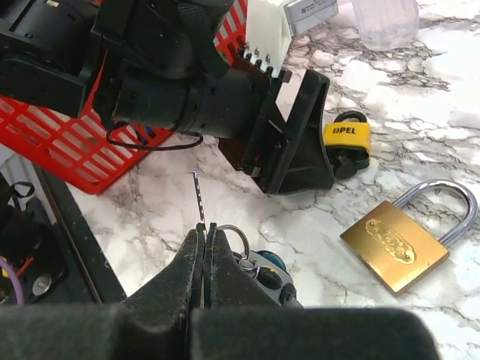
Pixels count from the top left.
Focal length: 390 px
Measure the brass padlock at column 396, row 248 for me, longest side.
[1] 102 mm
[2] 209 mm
[1] 102 mm

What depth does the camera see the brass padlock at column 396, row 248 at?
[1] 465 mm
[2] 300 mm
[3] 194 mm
[2] 300 mm

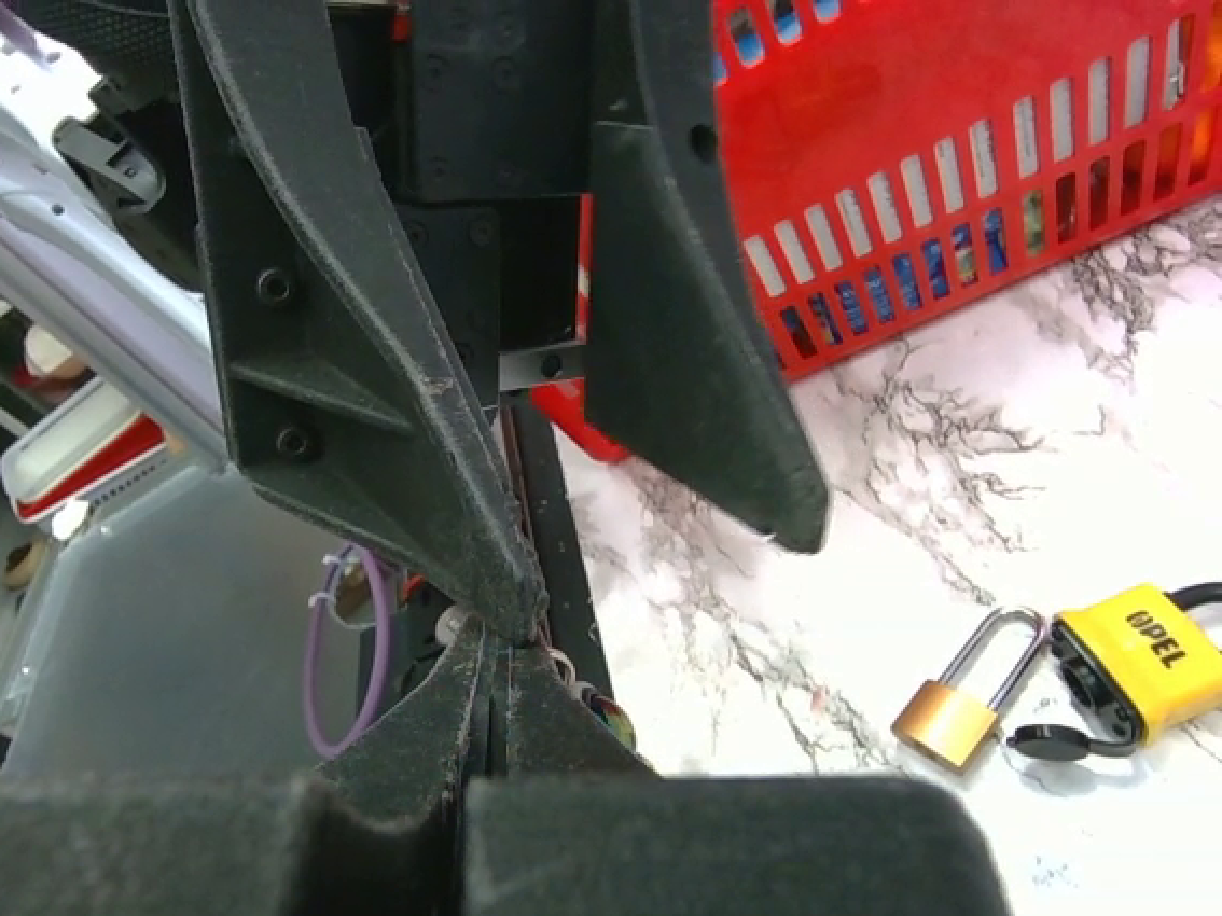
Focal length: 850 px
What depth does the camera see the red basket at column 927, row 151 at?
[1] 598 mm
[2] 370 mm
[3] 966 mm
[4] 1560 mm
[2] 370 mm

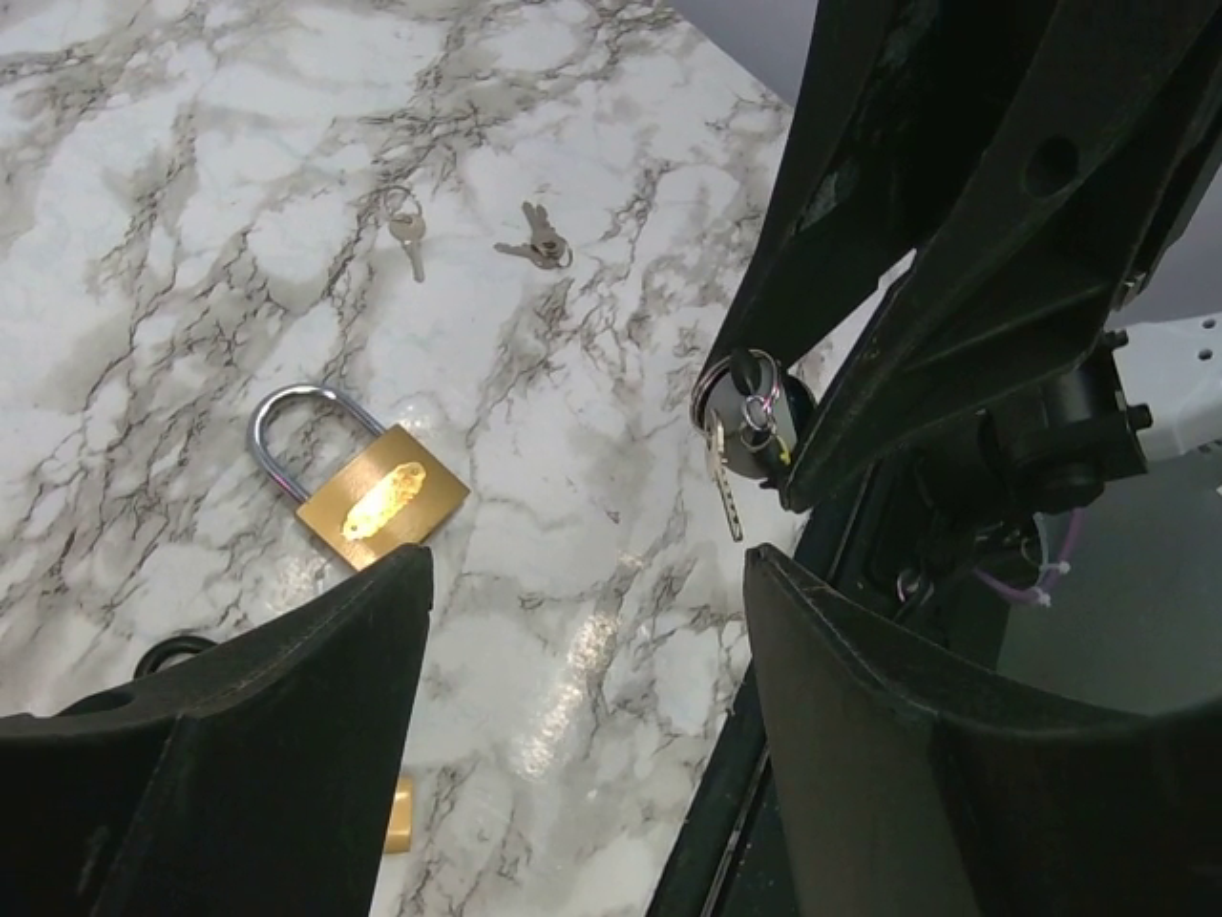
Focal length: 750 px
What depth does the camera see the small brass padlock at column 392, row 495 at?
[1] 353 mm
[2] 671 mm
[1] 353 mm

